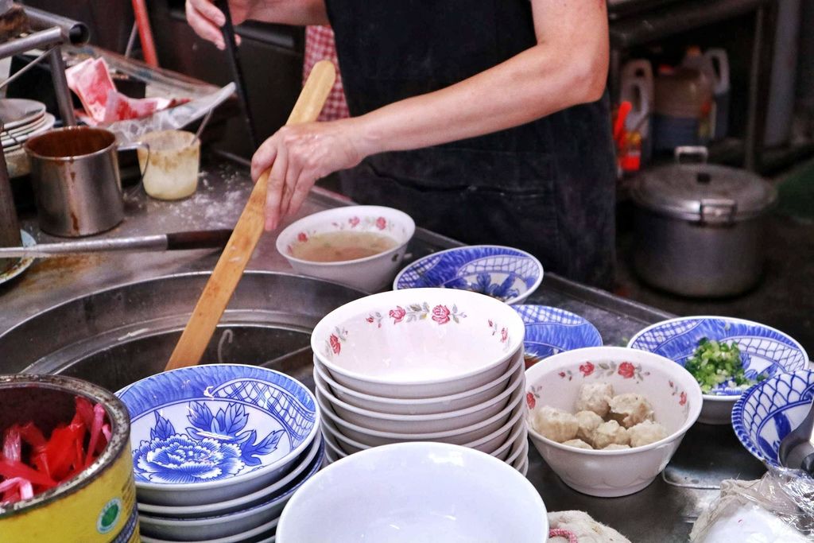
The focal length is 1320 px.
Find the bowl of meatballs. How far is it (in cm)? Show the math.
Pixel: (609, 416)
Opposite edges: (528, 421), (700, 410)
Apparent span = √((700 - 528)² + (421 - 410)²) = 172 px
True span ≈ 14.7 cm
Distance = focal length × true span / apparent span = 1320 × 14.7 / 172 = 112.8 cm
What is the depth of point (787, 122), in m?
3.343
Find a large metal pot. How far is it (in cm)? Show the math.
Pixel: (700, 227)
Opposite edges: (682, 147), (716, 296)
Apparent span = √((716 - 682)² + (296 - 147)²) = 153 px
True span ≈ 30.4 cm
Distance = focal length × true span / apparent span = 1320 × 30.4 / 153 = 262.3 cm
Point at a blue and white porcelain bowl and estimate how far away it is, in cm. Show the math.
Pixel: (215, 431)
Opposite edges: (133, 448), (318, 411)
Apparent span = √((318 - 133)² + (448 - 411)²) = 189 px
True span ≈ 15.2 cm
Distance = focal length × true span / apparent span = 1320 × 15.2 / 189 = 106.2 cm
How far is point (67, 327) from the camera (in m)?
1.337
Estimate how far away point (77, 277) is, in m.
1.503
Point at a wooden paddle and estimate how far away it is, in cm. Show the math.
Pixel: (245, 236)
Opposite edges: (174, 368), (328, 63)
Apparent span = √((328 - 174)² + (368 - 63)²) = 342 px
True span ≈ 32.5 cm
Distance = focal length × true span / apparent span = 1320 × 32.5 / 342 = 125.4 cm
